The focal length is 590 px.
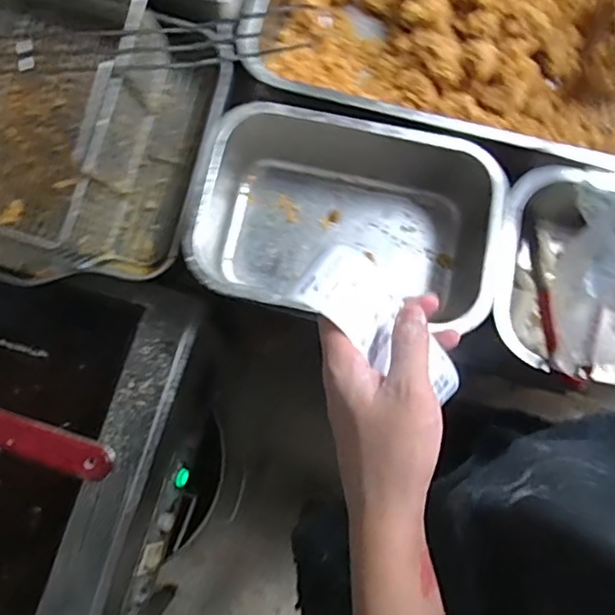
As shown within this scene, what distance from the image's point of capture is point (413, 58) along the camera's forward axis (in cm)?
72.9

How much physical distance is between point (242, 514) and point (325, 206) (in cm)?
98.8

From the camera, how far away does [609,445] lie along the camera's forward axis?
0.44 meters

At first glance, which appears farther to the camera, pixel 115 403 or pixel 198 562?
pixel 198 562

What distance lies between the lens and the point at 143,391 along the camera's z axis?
0.65 metres

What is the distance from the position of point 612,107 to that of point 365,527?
63.8 centimetres

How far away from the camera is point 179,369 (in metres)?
0.66

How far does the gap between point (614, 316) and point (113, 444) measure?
53.8 cm

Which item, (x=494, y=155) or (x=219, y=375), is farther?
(x=219, y=375)

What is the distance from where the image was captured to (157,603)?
1295mm

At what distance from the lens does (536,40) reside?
0.71m

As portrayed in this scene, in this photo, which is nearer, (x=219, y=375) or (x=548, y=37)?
(x=548, y=37)

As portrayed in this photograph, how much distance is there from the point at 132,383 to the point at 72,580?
0.673 ft

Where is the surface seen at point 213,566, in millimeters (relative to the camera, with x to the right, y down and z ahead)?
(-219, 602, 1387)

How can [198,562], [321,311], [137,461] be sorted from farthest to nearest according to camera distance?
[198,562] > [137,461] > [321,311]

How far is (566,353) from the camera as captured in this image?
21.99 inches

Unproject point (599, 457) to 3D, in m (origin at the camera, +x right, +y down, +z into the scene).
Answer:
(0.204, 0.105, 0.419)

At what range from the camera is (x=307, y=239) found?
0.70 meters

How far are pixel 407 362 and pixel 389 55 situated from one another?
21.66 inches

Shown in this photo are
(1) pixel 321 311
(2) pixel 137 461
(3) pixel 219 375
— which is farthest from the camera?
(3) pixel 219 375

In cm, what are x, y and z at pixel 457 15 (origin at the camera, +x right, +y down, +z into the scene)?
(18.4, -35.8, 72.8)

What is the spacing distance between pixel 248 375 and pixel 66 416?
0.42 m

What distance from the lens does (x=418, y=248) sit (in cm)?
70.5
